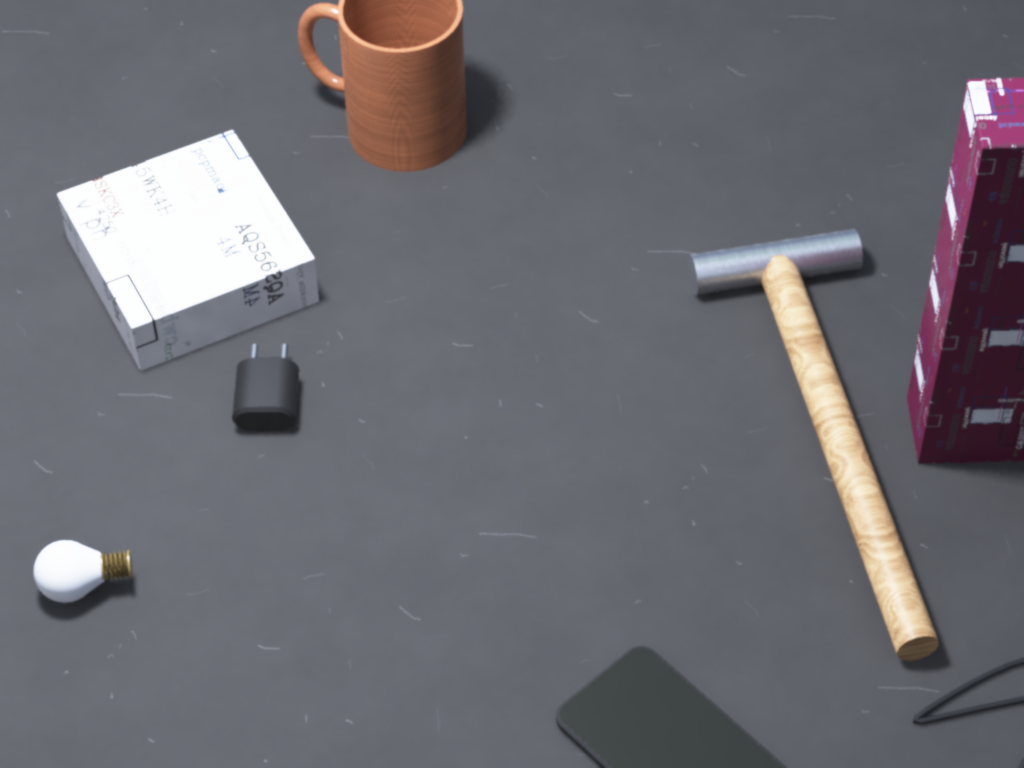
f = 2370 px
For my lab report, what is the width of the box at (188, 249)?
0.13 meters
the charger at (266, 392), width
0.04 meters
